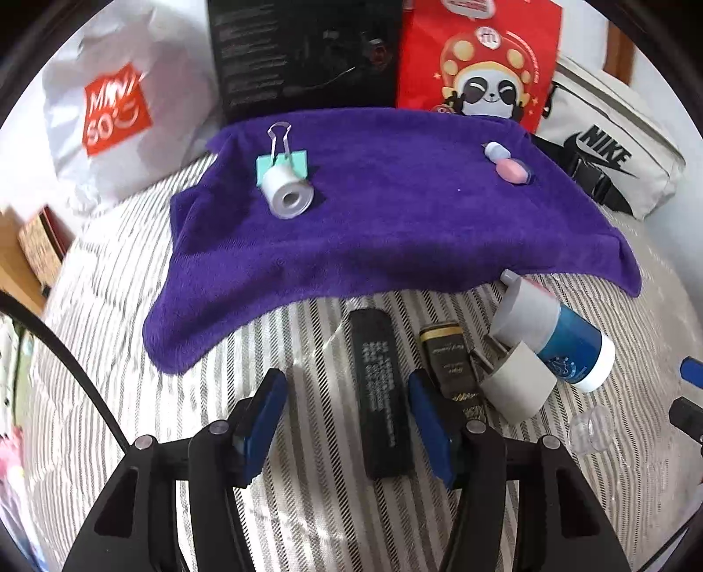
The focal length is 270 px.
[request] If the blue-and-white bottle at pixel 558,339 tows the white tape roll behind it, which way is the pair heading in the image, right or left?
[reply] right
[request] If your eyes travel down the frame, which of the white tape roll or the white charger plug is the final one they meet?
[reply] the white charger plug
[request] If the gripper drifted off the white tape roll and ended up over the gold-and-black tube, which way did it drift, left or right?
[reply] right
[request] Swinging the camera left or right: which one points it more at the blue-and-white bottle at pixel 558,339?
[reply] right
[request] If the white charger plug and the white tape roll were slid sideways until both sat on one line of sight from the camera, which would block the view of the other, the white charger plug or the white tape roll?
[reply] the white charger plug
